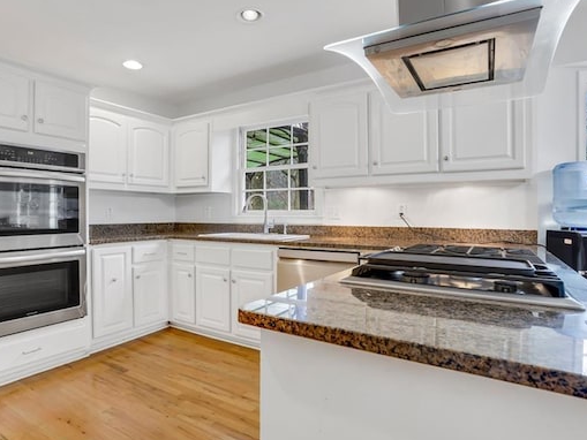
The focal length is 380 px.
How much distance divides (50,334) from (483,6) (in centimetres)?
307

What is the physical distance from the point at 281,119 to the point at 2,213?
2269 mm

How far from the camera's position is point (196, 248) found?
11.2 ft

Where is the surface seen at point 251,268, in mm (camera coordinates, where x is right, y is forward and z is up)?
(-349, 3084, -406)

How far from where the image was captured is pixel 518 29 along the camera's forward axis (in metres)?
1.12

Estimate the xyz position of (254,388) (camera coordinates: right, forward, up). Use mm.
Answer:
(-260, 2424, -1099)

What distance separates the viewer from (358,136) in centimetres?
297

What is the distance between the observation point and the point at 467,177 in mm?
2654

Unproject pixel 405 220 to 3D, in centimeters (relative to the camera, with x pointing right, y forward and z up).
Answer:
(90, 313, -1)

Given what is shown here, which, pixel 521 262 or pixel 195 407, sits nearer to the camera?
pixel 521 262

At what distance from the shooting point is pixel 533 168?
97.3 inches

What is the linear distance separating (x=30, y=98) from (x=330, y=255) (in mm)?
2364

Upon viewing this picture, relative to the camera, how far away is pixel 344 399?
0.85 meters

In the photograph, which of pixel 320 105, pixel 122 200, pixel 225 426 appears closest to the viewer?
pixel 225 426

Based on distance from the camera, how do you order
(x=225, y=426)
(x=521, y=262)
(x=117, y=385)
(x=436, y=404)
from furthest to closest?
(x=117, y=385) > (x=225, y=426) > (x=521, y=262) > (x=436, y=404)

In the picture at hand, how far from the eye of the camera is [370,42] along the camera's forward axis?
124 centimetres

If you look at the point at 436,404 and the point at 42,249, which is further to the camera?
the point at 42,249

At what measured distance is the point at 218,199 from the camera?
4142 mm

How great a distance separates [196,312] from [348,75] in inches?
101

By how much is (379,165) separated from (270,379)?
7.36 ft

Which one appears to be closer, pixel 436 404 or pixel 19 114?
pixel 436 404

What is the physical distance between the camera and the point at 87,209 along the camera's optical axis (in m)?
2.85

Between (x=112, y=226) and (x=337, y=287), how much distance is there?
10.9 feet
